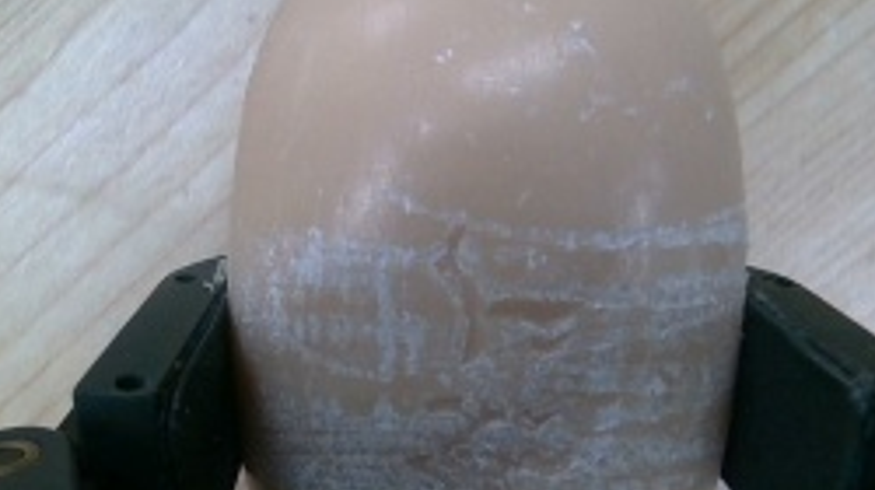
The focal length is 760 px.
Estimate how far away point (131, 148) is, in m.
0.12
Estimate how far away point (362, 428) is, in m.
0.07
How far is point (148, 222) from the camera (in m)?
0.12
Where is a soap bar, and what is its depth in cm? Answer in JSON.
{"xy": [491, 222], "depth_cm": 6.4}
